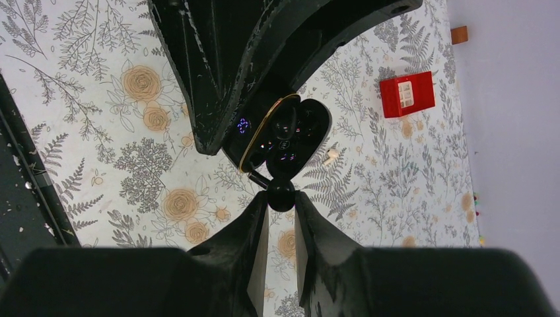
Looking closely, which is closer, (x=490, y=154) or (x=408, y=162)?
(x=408, y=162)

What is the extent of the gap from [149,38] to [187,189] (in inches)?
7.06

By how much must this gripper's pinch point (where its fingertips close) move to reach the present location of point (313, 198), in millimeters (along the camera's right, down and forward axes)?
(48, 38, 289)

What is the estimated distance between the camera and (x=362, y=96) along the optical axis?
1.552 ft

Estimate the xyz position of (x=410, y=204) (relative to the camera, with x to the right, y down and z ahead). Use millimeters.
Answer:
(245, 82, 546)

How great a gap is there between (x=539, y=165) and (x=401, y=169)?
27.6 cm

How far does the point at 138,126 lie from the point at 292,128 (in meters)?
0.25

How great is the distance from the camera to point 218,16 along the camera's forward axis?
0.400 feet

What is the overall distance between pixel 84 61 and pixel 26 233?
0.18 m

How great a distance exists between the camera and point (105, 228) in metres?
0.31

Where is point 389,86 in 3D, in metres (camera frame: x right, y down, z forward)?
(0.178, -0.125, 0.475)

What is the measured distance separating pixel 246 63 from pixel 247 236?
6.7 centimetres

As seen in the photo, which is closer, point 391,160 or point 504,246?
point 391,160

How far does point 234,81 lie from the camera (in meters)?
0.12

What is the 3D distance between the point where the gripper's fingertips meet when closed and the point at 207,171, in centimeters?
23.1

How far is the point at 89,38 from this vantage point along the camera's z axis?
0.964 feet

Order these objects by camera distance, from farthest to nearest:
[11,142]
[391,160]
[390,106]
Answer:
[391,160]
[390,106]
[11,142]

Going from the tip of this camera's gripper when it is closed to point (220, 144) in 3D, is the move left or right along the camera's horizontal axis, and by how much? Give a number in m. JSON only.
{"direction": "left", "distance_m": 0.031}

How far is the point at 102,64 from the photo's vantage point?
0.30 metres

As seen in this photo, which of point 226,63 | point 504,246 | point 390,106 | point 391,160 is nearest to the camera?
point 226,63

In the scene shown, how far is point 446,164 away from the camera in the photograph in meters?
0.59

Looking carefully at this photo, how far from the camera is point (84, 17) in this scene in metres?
0.29

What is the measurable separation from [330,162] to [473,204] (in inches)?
16.87

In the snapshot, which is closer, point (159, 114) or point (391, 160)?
point (159, 114)

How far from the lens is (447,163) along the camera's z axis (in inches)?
23.38

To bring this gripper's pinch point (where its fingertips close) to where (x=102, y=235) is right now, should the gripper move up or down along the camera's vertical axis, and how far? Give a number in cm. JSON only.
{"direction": "down", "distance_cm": 6.2}

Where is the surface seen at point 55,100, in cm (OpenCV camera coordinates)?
(-22.9, -6.2, 28.4)
